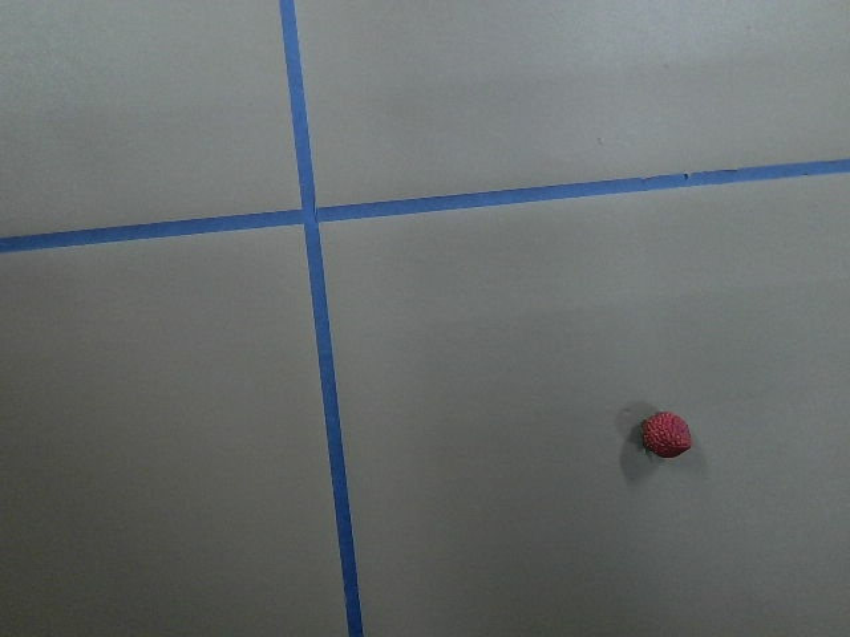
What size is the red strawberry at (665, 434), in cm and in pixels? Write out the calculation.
True size ≈ 2.9 cm
Opposite edges: (643, 434), (689, 434)
Size in pixels = 689 - 643 = 46 px
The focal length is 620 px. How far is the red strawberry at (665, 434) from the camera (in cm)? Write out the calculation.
Depth = focal length · true size / size in pixels = 620 · 2.9 / 46 = 39.1 cm
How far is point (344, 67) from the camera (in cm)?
42.2
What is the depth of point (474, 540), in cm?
43.0
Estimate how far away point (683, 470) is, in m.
0.440
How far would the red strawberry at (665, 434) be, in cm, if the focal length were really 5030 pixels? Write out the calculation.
Depth = focal length · true size / size in pixels = 5030 · 2.9 / 46 = 317.1 cm
